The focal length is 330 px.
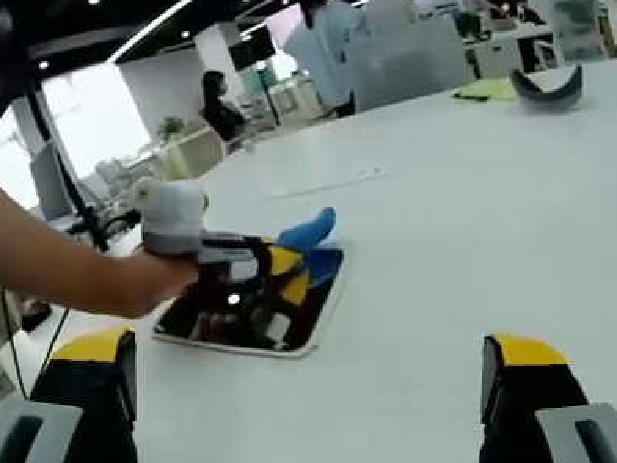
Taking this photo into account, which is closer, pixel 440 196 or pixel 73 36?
pixel 440 196

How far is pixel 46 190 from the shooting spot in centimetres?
83.3

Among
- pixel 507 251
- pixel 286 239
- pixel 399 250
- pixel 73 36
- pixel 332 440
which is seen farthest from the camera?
pixel 73 36

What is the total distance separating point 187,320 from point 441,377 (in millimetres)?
296

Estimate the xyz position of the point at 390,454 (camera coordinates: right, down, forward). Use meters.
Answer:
(0.053, 0.146, 0.174)

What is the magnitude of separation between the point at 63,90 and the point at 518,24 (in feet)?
21.269

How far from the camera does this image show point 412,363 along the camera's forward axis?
233 mm

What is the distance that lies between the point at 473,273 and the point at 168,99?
6129 mm

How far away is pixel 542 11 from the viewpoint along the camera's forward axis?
312.4cm

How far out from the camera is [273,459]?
0.647ft

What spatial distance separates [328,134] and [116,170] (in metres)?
3.899

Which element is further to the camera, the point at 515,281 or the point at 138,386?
the point at 138,386

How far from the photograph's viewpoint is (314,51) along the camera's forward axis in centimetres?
209.9

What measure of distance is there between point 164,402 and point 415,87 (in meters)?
1.176

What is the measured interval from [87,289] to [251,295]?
7.45 inches

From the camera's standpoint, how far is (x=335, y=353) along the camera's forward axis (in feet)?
0.890

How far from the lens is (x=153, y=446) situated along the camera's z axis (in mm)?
226

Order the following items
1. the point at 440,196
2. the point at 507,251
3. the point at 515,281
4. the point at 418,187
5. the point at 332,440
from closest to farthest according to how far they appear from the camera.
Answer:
the point at 332,440
the point at 515,281
the point at 507,251
the point at 440,196
the point at 418,187

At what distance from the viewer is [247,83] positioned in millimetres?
4759

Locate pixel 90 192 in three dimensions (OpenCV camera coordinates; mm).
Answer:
(-2901, -444, 3695)

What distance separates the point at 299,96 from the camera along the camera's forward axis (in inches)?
185.56

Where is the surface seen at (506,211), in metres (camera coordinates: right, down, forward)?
(0.232, -0.017, 0.338)

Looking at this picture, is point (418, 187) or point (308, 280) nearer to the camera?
point (308, 280)
